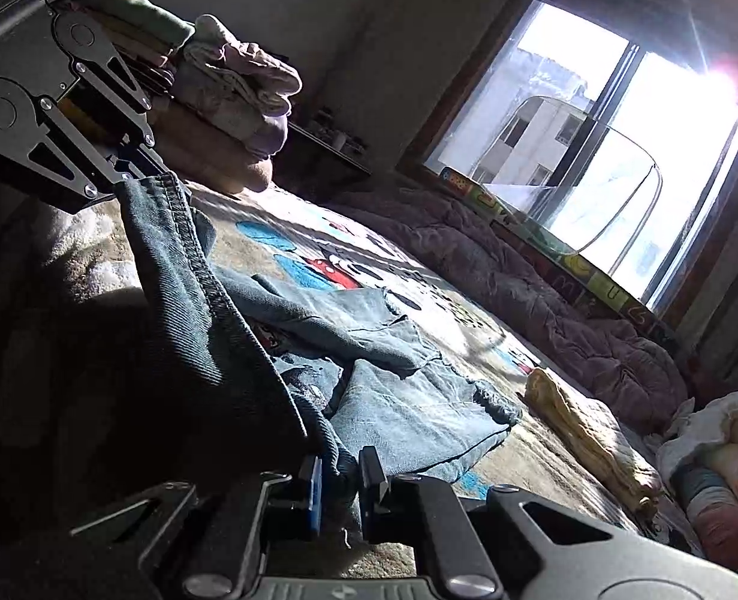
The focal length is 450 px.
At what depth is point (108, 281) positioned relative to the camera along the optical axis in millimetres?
264

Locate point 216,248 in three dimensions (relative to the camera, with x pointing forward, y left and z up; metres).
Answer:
(0.428, 0.150, 0.053)

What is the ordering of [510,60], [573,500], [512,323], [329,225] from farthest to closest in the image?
[510,60], [512,323], [329,225], [573,500]

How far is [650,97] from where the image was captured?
172.6 cm

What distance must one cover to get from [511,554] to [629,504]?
562 mm

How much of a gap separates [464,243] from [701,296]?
1.087m

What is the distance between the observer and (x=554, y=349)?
147.4cm

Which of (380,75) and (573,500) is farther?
(380,75)

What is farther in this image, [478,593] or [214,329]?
[214,329]

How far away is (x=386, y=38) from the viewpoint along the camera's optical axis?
7.395 feet

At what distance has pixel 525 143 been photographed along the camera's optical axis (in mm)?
2000

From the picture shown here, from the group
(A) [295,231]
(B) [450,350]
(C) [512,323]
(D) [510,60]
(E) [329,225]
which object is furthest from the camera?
(D) [510,60]

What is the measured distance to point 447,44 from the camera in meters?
2.107

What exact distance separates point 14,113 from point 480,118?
224.2 centimetres

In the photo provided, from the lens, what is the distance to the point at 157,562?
55mm

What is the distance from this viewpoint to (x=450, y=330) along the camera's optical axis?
0.753 m

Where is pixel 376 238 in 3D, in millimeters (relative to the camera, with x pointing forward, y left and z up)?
(1418, -25, 196)

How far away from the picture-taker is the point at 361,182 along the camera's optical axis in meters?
2.237

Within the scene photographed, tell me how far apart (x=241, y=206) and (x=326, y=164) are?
1.664 meters

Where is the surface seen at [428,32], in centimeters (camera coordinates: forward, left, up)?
(215.3, -34.9, 149.1)

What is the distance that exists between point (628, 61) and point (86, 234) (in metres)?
2.437

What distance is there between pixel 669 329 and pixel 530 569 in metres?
1.967
